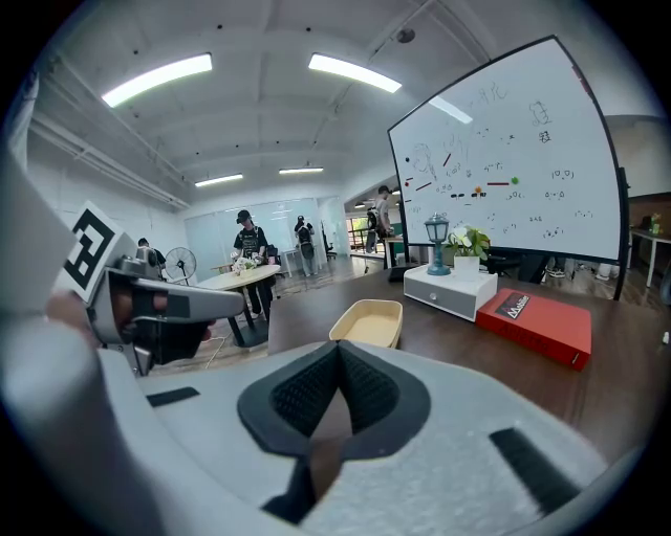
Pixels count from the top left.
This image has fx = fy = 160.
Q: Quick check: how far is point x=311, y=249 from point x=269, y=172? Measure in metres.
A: They're about 3.056m apart.
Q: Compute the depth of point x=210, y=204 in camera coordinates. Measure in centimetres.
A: I'd say 391.7cm.
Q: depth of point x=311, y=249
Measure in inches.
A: I'd estimate 160.4in.
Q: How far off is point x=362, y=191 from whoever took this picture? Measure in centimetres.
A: 458.8cm, roughly.
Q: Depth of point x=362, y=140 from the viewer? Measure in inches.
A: Looks like 150.4in.
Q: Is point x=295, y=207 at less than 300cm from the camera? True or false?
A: false
